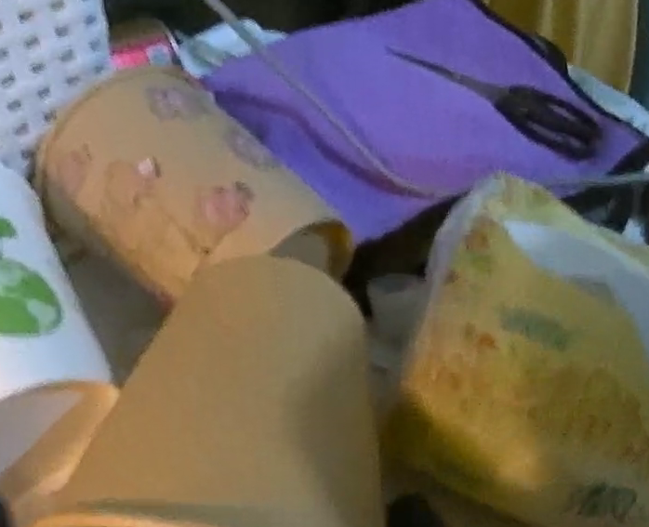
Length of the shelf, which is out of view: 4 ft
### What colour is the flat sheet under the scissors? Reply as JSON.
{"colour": "purple"}

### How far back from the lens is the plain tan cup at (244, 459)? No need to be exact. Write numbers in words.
Eight centimetres

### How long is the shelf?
4 ft

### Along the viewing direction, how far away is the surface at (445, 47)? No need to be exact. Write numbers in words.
Thirty centimetres

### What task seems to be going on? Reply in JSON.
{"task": "unclear, possibly handling or sorting items in a cluttered area"}

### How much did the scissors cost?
The photo can't show what the scissors cost.

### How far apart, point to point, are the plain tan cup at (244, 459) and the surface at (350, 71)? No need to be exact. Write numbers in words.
Twenty-two centimetres

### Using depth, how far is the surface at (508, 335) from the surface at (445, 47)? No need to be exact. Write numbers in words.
Twenty-three centimetres

